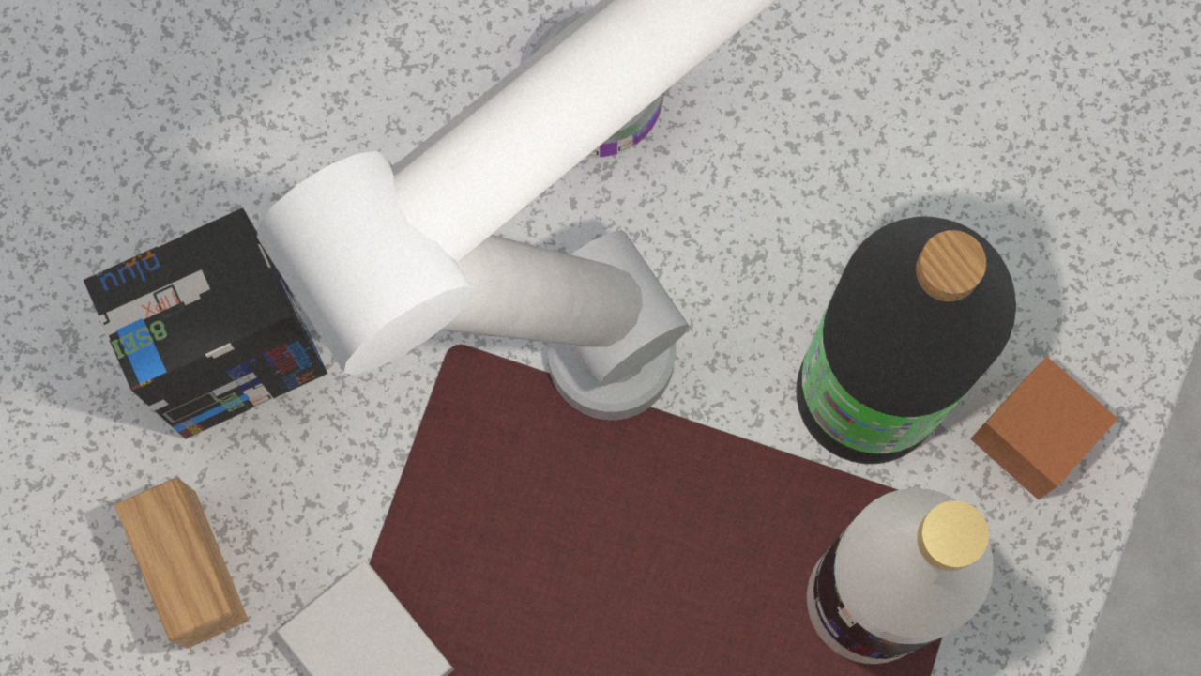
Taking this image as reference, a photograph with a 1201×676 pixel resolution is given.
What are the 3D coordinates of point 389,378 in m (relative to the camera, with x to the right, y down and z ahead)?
(-0.127, 0.025, 1.276)

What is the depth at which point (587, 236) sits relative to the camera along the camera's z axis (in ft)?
4.250

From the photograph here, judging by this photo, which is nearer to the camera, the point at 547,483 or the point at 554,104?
the point at 554,104

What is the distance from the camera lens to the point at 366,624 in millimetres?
1221

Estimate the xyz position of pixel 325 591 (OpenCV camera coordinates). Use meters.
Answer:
(-0.160, 0.147, 1.225)

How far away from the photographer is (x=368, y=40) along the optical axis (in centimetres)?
132.3

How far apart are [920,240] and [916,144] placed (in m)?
0.309

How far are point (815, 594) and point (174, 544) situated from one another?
0.364m

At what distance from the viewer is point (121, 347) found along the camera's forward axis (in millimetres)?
1123

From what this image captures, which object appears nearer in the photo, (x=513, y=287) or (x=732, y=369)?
(x=513, y=287)

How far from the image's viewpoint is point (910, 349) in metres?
1.019

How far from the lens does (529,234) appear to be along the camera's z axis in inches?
51.01

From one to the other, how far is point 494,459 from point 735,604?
0.166 m

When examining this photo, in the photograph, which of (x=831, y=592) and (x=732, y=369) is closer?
(x=831, y=592)

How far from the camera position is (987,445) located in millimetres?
1251

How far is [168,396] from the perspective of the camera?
1.163 meters

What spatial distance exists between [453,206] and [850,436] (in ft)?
1.520
